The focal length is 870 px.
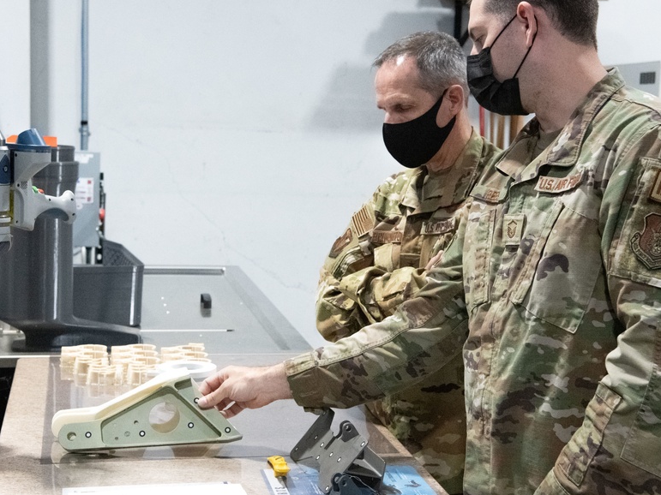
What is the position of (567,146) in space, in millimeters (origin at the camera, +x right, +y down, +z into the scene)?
(362, -155, 1337)

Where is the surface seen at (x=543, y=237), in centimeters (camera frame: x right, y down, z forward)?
(32, -1, 131)

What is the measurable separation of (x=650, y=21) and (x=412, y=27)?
1364 millimetres

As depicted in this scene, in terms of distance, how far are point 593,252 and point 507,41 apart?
407 millimetres

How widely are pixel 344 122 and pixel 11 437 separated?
131 inches

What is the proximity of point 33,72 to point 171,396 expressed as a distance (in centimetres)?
289

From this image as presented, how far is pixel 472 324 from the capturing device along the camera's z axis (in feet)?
4.72

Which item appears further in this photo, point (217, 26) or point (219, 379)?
point (217, 26)

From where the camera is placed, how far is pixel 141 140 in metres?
4.50

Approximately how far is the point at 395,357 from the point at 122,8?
333 cm

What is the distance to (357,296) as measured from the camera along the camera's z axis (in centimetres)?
212

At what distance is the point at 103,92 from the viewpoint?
4.42 metres

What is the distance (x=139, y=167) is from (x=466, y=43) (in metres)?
1.87

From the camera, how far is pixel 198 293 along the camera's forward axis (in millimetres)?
3319

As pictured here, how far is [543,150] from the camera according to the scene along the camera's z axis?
4.66 ft

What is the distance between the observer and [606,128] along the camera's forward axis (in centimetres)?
129

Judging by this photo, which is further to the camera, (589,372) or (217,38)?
(217,38)

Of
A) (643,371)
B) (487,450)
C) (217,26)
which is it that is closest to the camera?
(643,371)

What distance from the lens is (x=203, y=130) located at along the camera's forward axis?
4562 millimetres

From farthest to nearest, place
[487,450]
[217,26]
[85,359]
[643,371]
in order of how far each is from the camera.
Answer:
[217,26] → [85,359] → [487,450] → [643,371]

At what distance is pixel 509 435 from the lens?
52.9 inches

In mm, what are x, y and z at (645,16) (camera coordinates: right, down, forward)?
(1763, -1292, 4895)

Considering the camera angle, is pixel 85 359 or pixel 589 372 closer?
pixel 589 372
